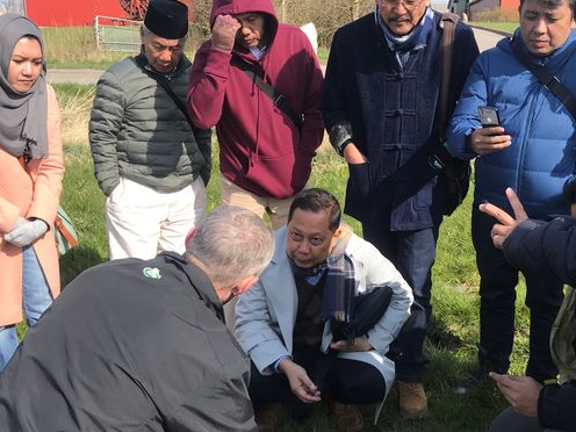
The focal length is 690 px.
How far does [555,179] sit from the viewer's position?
3.08 meters

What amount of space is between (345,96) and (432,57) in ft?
1.69

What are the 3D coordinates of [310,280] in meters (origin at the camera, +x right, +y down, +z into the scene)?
(0.11, 0.31, 3.34)

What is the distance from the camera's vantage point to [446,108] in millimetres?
3397

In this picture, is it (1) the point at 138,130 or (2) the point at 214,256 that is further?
(1) the point at 138,130

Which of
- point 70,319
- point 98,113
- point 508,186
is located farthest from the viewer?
point 98,113

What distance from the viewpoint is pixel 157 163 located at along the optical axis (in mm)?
3930

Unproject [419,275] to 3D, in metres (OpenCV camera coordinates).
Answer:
(0.70, 0.32, 3.58)

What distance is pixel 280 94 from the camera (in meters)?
3.80

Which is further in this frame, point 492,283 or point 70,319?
point 492,283

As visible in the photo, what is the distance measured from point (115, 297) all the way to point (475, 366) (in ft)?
7.95

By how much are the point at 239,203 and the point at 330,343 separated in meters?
1.03

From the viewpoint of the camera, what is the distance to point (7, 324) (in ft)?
11.6

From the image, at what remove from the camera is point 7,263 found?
3503mm

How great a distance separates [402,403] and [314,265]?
0.86 meters

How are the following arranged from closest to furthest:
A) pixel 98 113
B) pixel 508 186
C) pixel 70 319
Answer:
pixel 70 319 < pixel 508 186 < pixel 98 113

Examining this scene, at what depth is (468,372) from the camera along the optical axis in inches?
148

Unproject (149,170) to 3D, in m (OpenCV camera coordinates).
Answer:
(-0.78, -0.26, 3.92)

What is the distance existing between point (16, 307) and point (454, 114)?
2.37m

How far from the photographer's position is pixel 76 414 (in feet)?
6.37

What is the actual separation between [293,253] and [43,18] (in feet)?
126

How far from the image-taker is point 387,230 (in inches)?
143

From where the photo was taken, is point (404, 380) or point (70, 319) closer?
point (70, 319)
